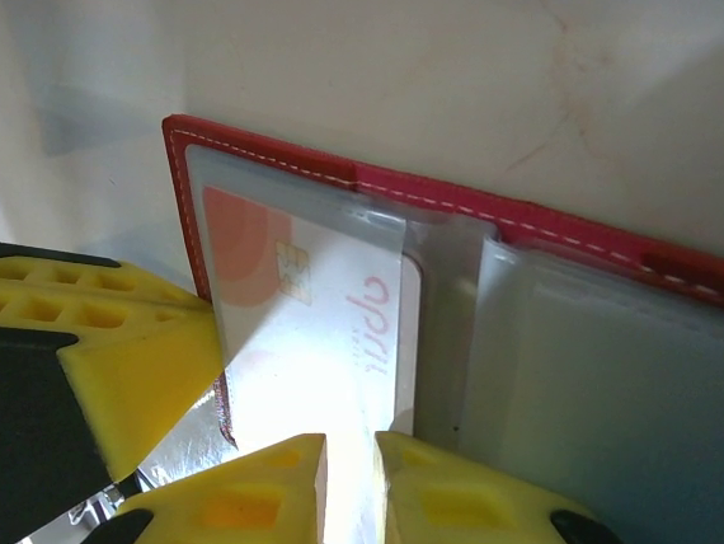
Point x=215, y=276 appears at a camera distance of 4.5 in.
Measured from the camera, point x=321, y=488 is 3.3 in away.
When point x=409, y=248 and point x=18, y=193 are compared by camera distance, the farther is point x=18, y=193.
Point x=485, y=493 has a depth from the camera of 2.8 in.
